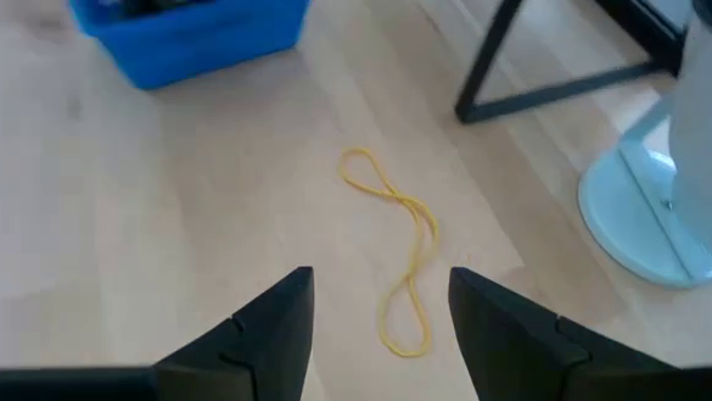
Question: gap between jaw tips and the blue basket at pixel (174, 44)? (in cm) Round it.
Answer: 23

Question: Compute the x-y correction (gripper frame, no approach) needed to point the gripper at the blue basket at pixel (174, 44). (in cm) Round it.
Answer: left 12, up 7

